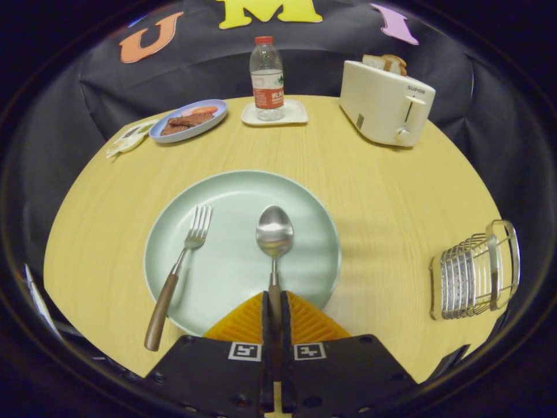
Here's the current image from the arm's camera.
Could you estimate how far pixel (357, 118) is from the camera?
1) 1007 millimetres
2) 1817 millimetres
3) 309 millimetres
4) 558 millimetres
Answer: 3
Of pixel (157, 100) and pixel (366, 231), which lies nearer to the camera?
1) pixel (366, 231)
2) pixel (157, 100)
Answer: 1
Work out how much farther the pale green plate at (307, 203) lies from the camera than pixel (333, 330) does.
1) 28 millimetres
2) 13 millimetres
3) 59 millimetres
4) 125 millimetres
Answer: 4
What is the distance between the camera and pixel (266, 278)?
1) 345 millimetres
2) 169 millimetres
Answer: 2
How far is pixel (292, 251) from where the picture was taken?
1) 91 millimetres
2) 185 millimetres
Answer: 2
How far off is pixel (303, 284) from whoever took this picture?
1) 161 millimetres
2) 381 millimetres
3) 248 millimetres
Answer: 1
